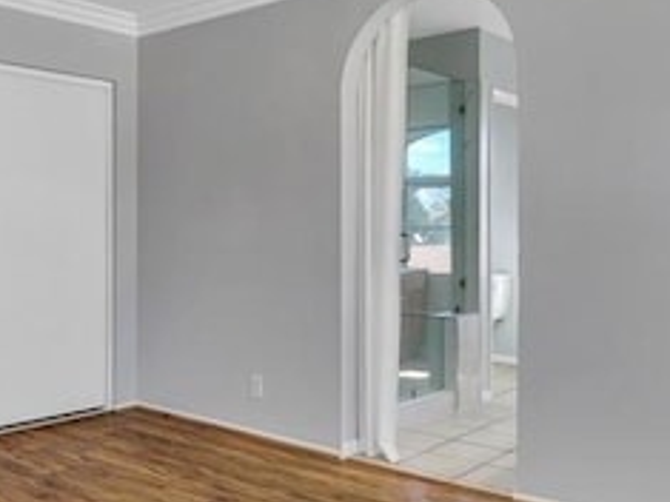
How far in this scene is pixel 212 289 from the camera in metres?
4.59

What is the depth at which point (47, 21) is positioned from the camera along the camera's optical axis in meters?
4.42

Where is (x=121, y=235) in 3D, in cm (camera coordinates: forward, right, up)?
(488, -137, 9)

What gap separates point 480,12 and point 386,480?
312 centimetres

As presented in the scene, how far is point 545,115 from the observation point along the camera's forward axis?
138 inches

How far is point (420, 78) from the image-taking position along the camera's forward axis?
5.86m

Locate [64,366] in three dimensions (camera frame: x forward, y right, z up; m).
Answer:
(4.54, -1.63, -0.69)

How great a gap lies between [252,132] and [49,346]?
170cm

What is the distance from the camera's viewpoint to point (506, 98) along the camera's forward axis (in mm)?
6735

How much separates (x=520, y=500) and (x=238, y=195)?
213 cm

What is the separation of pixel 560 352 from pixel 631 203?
638mm

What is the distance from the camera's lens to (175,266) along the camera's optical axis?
476 centimetres

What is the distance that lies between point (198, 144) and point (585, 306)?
92.1 inches

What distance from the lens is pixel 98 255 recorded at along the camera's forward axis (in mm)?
4750

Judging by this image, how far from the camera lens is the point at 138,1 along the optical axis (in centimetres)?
457

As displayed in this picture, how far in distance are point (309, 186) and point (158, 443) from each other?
158cm

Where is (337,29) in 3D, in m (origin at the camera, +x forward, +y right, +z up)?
(4.11, -0.03, 1.08)

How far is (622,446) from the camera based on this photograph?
10.9 feet
